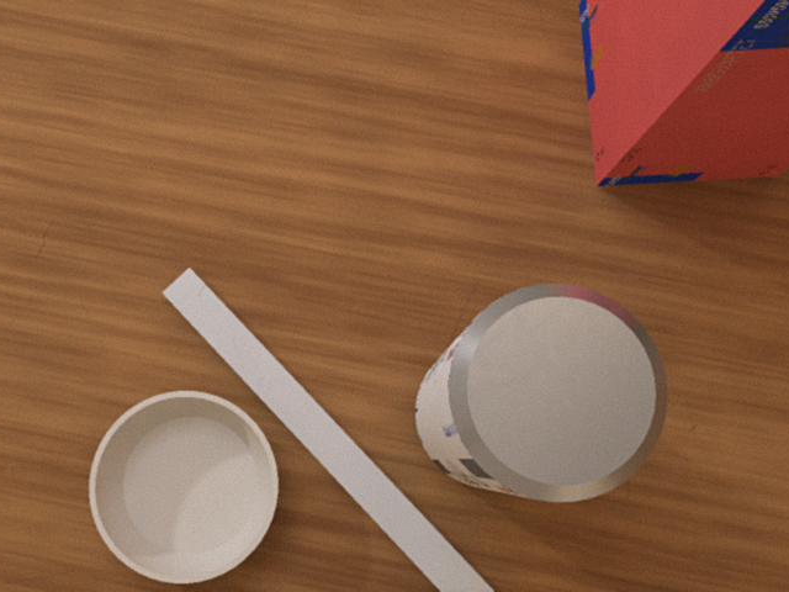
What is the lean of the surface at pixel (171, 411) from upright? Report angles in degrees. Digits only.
26
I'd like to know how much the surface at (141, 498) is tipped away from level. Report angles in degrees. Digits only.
0
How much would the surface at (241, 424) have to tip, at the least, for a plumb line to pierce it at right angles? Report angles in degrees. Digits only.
68
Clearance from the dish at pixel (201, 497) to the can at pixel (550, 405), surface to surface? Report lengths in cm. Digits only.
5.2
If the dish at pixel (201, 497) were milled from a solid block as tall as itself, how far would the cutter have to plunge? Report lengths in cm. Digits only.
1.6
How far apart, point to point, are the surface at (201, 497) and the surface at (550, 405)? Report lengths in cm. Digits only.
16.7
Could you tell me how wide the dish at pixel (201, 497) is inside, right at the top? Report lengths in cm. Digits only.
6.1
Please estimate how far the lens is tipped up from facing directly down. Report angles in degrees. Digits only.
9
